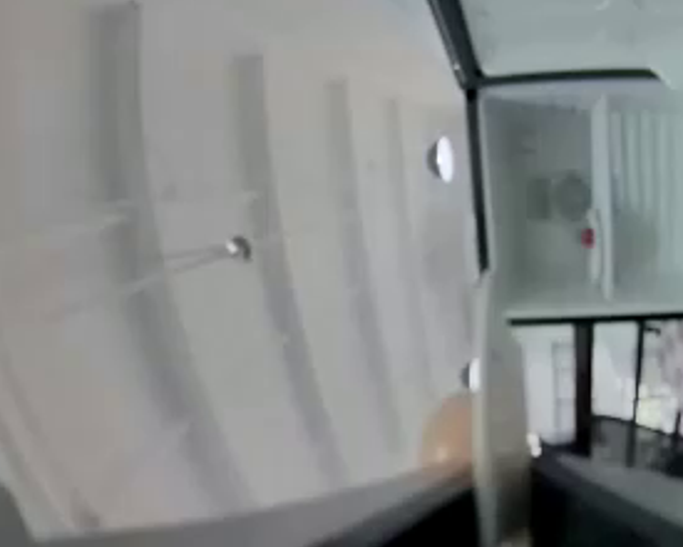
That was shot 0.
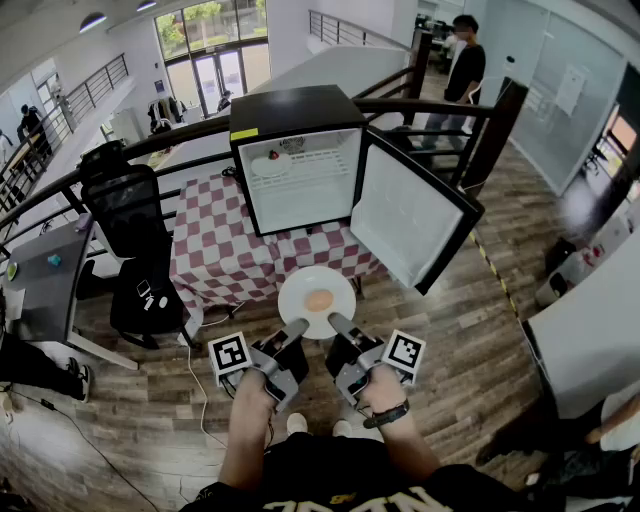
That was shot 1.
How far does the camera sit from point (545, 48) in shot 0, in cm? 38.3 cm or so.
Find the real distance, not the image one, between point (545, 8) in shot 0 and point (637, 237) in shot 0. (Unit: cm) Around 52.4 cm.
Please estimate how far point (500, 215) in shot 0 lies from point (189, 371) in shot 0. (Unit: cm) roughly 275.1 cm
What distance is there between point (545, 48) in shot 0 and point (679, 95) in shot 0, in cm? Approximately 29.3 cm.
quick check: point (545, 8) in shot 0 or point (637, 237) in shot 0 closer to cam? Point (545, 8) in shot 0 sits closer.
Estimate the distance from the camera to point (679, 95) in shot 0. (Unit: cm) Somewhere near 40.8 cm.
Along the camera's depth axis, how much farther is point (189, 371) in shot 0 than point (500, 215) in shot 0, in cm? Point (189, 371) in shot 0 sits 224.4 cm further back.
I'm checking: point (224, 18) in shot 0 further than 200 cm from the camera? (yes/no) yes
